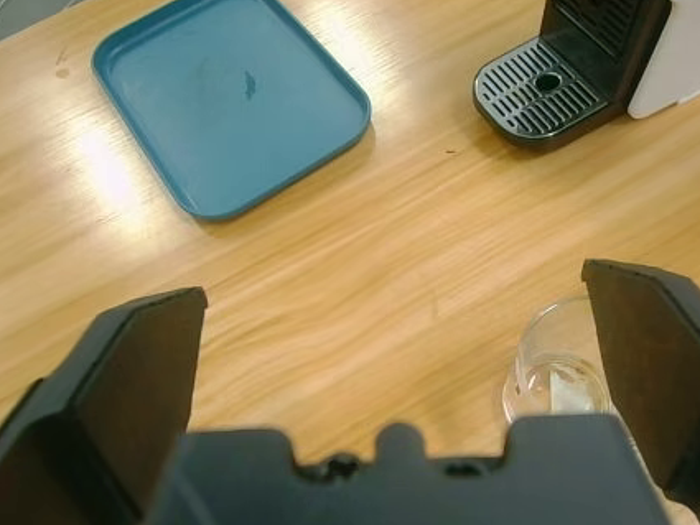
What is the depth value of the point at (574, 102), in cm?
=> 35.7 centimetres
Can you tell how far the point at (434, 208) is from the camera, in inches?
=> 14.4 inches
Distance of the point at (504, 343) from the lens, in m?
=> 0.308 metres
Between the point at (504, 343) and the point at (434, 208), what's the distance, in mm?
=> 115 millimetres
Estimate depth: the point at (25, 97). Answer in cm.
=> 48.8 centimetres
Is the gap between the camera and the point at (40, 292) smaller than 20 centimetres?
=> No
